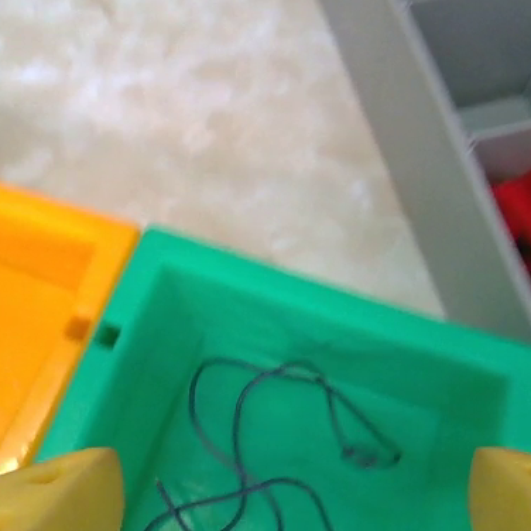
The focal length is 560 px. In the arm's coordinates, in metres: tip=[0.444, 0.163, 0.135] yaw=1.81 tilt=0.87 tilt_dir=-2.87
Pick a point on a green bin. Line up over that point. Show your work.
Green bin: at (307, 304)
Spot straight below the gripper: (305, 496)
Offset right in the picture: about 0.001 m
Offset up in the picture: about 0.047 m
Picture right, in the arm's axes = (cos(yaw), sin(yaw)) = (cos(1.81), sin(1.81)) = (-0.237, 0.972)
Picture up, in the arm's axes = (-sin(yaw), cos(yaw)) = (-0.972, -0.237)
Move = offset right * picture right + offset up * picture up = 0.001 * (-0.237, 0.972) + 0.047 * (-0.972, -0.237) = (-0.046, -0.010) m
New position = tip + move = (0.444, 0.163) + (-0.046, -0.010) = (0.398, 0.153) m
Distance to move = sqrt((-0.046)^2 + (-0.010)^2) = 0.047 m
Already lined up (within 0.02 m)? 0.047 >= 0.02, so no
